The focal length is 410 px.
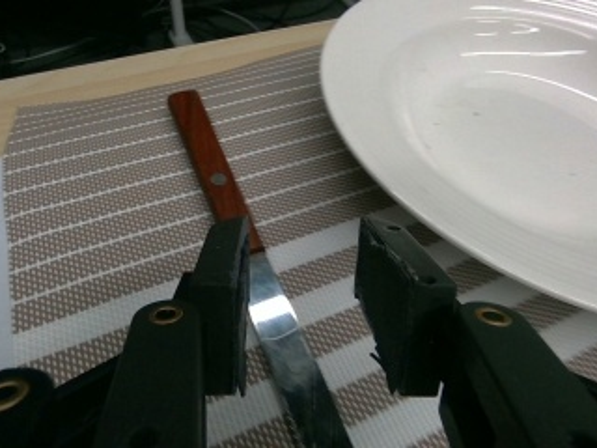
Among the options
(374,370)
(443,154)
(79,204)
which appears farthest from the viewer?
(443,154)

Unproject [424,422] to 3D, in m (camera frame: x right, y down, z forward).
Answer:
(0.038, 0.061, 0.126)

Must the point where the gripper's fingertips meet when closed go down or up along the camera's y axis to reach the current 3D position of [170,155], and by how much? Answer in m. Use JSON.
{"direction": "up", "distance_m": 0.037}

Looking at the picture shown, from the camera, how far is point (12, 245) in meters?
0.145

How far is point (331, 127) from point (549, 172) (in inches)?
3.92

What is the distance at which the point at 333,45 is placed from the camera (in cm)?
17.8

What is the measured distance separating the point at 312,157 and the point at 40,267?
0.396ft

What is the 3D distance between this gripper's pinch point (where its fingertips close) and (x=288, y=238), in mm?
48

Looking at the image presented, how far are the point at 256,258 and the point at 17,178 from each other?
110 millimetres

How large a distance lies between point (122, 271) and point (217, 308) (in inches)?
3.49

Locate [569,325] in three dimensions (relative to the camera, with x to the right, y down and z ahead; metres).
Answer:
(0.096, 0.036, 0.151)

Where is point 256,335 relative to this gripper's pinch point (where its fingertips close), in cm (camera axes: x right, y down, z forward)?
(-1.6, 3.1, 2.4)

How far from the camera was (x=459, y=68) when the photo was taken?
21.6cm

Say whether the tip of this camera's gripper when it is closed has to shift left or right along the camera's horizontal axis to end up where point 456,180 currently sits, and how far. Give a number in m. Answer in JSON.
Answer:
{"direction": "right", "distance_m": 0.065}

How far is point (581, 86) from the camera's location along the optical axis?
0.220 meters

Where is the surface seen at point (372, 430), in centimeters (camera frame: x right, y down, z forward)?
(2.2, 6.2, 12.3)

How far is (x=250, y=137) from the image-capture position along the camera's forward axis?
0.191m

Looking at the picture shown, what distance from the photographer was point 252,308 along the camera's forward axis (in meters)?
0.141

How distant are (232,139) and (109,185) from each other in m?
0.059

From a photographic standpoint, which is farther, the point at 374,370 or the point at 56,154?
the point at 56,154

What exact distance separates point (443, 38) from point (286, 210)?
12.7 centimetres

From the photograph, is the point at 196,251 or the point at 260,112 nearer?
the point at 196,251

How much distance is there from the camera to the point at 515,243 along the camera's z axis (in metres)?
0.131

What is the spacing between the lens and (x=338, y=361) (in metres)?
0.134

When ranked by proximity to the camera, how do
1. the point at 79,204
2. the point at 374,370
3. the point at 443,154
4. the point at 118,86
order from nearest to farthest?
the point at 374,370 → the point at 79,204 → the point at 443,154 → the point at 118,86

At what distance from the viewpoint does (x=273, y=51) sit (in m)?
0.264

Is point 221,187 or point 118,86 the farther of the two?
point 118,86
